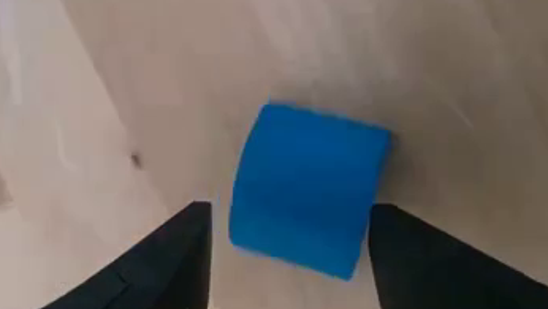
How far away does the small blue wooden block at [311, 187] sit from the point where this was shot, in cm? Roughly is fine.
11
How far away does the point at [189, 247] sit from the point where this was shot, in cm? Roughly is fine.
8
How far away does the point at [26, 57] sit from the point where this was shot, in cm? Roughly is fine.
14
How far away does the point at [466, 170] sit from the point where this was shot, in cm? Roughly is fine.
12
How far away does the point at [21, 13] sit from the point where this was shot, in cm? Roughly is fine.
14
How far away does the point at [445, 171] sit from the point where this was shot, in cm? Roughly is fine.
12
